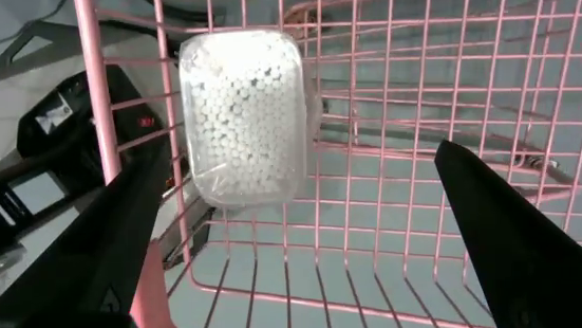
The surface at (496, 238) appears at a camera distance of 97 mm.
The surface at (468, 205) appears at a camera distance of 114 mm.
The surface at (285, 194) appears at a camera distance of 196 mm.
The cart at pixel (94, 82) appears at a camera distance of 171 mm.
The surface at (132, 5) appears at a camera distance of 843 mm.
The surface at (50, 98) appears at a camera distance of 712 mm.
